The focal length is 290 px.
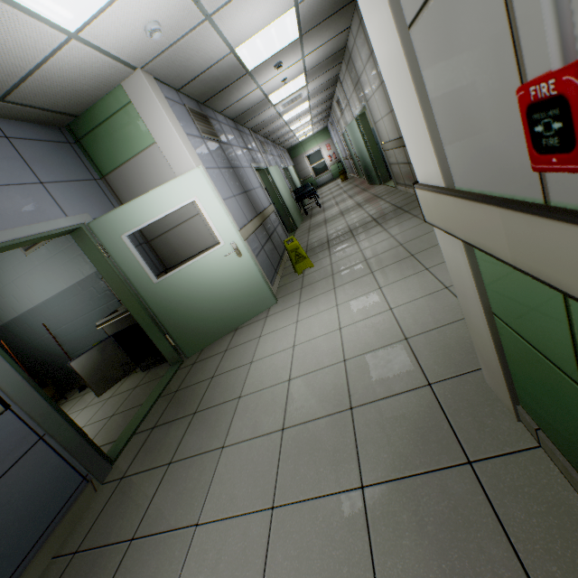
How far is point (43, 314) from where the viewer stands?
15.9 ft

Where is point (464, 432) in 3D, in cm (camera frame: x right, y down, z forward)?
(85, 69, 140)

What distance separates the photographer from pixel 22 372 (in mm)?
2258

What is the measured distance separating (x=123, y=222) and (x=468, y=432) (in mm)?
3755

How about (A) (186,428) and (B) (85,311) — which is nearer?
(A) (186,428)

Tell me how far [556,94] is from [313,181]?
2146 centimetres

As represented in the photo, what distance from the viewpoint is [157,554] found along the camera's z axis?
1614mm

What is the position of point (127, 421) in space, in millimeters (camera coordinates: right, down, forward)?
(-1794, 1473, 3217)

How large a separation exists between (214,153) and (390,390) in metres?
4.54

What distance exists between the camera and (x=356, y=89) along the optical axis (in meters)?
7.11

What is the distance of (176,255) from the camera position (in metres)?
4.26

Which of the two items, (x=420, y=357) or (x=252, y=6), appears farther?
(x=252, y=6)

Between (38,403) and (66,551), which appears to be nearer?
(66,551)

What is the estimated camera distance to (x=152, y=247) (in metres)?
4.24

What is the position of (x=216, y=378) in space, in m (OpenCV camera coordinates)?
(-0.78, 0.96, 3.09)

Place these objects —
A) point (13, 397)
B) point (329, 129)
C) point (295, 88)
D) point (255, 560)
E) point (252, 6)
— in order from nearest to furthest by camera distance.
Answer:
point (255, 560), point (13, 397), point (252, 6), point (295, 88), point (329, 129)

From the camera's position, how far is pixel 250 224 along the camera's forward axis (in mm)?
4832

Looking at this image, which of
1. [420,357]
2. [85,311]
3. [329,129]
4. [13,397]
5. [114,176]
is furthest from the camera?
[329,129]

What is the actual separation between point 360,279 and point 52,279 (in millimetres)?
4712

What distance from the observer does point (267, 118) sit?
8.77 meters

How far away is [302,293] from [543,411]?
315 centimetres

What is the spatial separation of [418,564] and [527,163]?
4.47ft

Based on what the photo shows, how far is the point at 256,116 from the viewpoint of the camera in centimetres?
794
